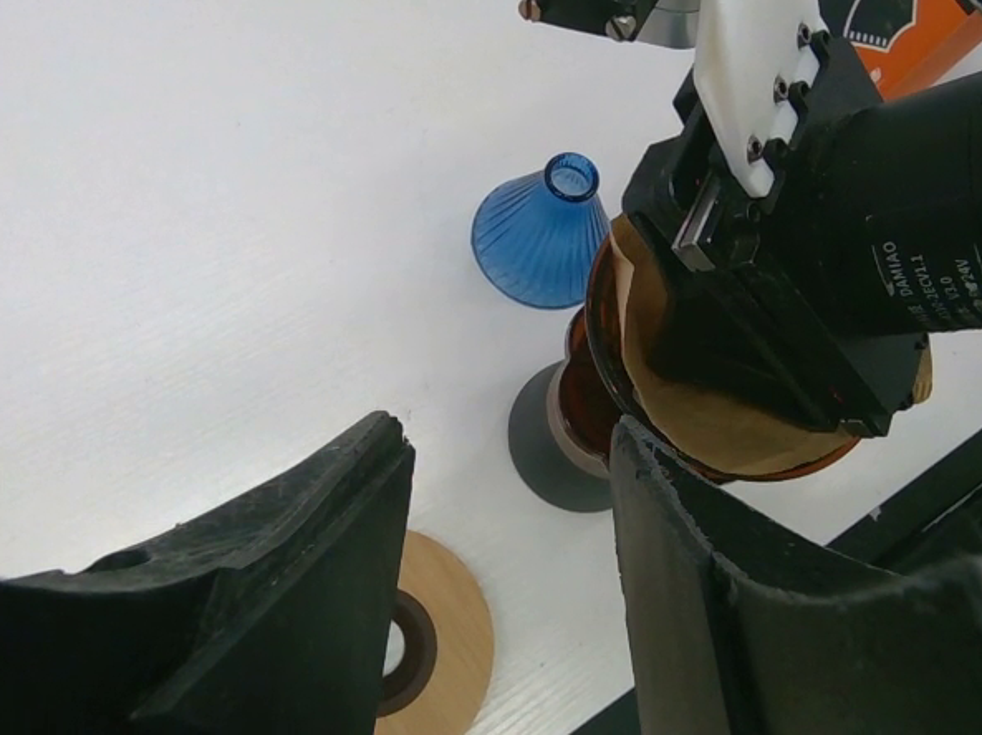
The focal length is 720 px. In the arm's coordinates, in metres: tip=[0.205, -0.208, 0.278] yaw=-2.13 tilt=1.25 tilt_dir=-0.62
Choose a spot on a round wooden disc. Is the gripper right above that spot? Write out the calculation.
Round wooden disc: at (434, 578)
Where the gripper would land: (440, 541)
Gap right in the picture ≈ -0.003 m
Gap up in the picture ≈ -0.021 m
Picture right, in the arm's axes = (cos(yaw), sin(yaw)) = (cos(-2.13), sin(-2.13)) = (-0.531, -0.848)
Picture up, in the arm's axes = (-sin(yaw), cos(yaw)) = (0.848, -0.531)
Move = gap right · picture right + gap up · picture up = -0.003 · (-0.531, -0.848) + (-0.021) · (0.848, -0.531) = (-0.016, 0.014) m
Target = tip + move = (0.205, -0.208) + (-0.016, 0.014) = (0.189, -0.194) m
Length of the move = √((-0.016)² + 0.014²) = 0.021 m
Lined up (within 0.02 m)? 0.021 ≥ 0.02, so no
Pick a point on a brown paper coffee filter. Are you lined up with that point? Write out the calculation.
Brown paper coffee filter: at (750, 446)
Where the gripper would land: (440, 541)
Gap right in the picture ≈ 0.078 m
Gap up in the picture ≈ 0.009 m
Picture right, in the arm's axes = (cos(yaw), sin(yaw)) = (cos(-2.13), sin(-2.13)) = (-0.531, -0.848)
Picture up, in the arm's axes = (-sin(yaw), cos(yaw)) = (0.848, -0.531)
Move = gap right · picture right + gap up · picture up = 0.078 · (-0.531, -0.848) + 0.009 · (0.848, -0.531) = (-0.034, -0.071) m
Target = tip + move = (0.205, -0.208) + (-0.034, -0.071) = (0.171, -0.279) m
Length of the move = √((-0.034)² + (-0.071)²) = 0.079 m
Lined up (within 0.02 m)? 0.079 ≥ 0.02, so no
